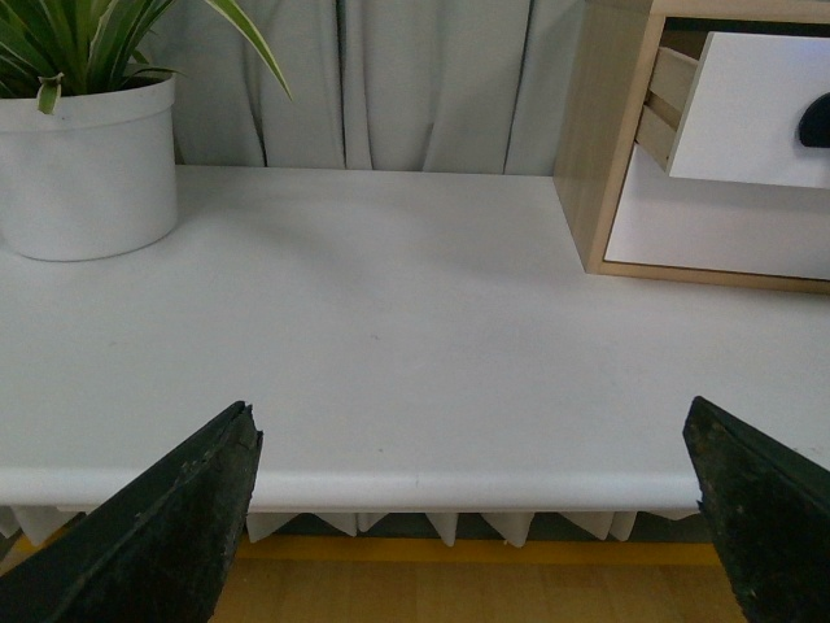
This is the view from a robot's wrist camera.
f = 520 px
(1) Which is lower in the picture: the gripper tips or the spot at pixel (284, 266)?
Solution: In the picture, the gripper tips appear lower than the spot at pixel (284, 266).
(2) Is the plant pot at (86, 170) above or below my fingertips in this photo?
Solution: The plant pot at (86, 170) appears above the fingertips in the photo.
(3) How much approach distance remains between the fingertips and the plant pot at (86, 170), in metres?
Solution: Depth-wise, along the approach, the plant pot at (86, 170) lies in front of the fingers by 0.318 metres.
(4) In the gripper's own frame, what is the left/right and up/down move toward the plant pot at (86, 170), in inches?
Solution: The sideways and vertical offset from the gripper's axis to the plant pot at (86, 170) is 10.3 inches to the left and 1.2 inches down.
